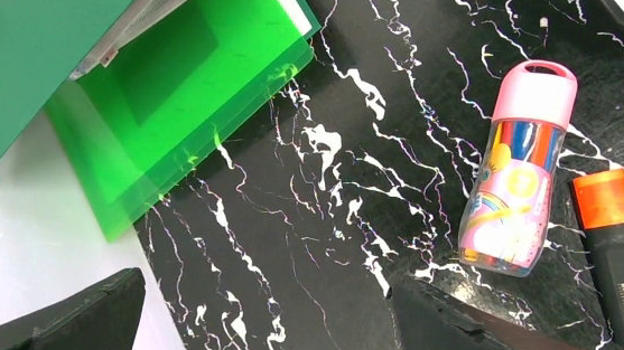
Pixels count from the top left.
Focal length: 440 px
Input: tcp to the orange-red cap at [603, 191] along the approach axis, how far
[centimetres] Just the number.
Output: 10.2
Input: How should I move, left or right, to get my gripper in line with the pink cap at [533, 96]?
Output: right
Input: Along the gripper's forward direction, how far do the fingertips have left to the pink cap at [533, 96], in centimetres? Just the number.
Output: 14.7
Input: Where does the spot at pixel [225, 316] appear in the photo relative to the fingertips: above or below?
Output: below
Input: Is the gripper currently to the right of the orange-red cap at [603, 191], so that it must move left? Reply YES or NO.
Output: NO
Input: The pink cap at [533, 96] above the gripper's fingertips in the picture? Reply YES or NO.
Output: YES
